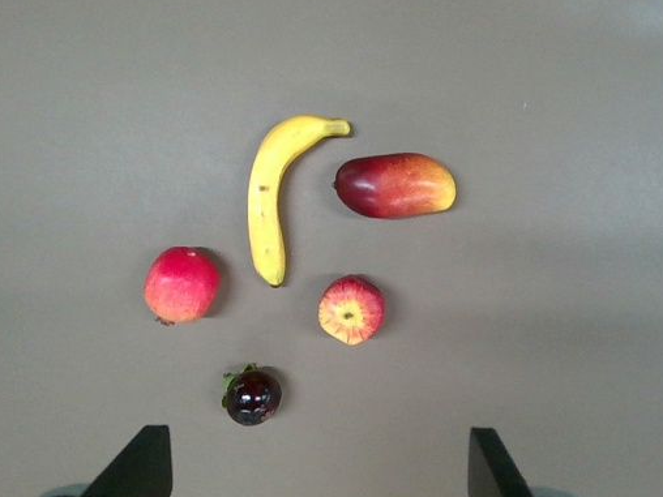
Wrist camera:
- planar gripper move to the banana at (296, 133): left 5 cm; up 16 cm
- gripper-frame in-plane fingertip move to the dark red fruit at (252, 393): left 10 cm; down 11 cm
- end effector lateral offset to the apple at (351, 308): right 1 cm
